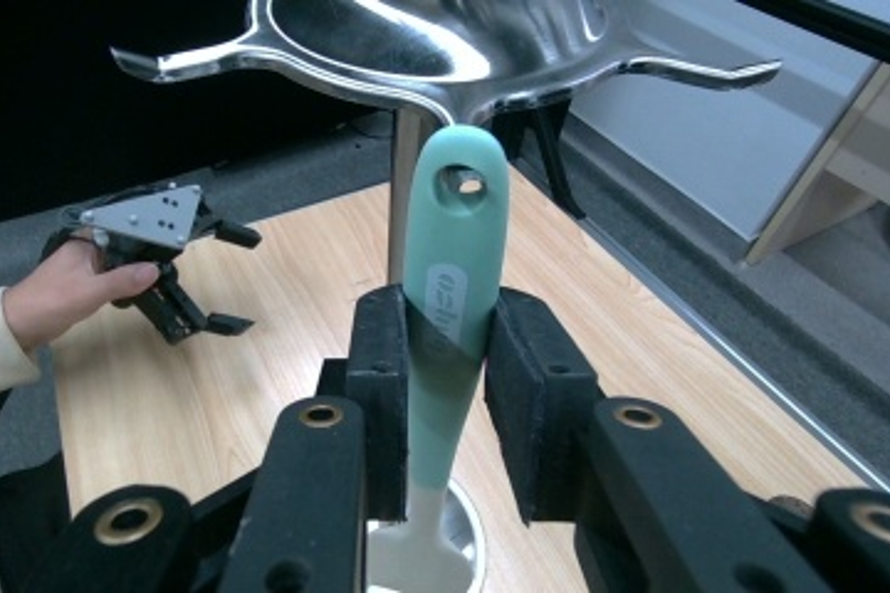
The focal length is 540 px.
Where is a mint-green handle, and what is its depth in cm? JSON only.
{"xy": [456, 221], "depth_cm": 8.9}
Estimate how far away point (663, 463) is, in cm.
6.0
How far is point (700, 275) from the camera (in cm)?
142.2
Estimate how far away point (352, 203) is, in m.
0.683
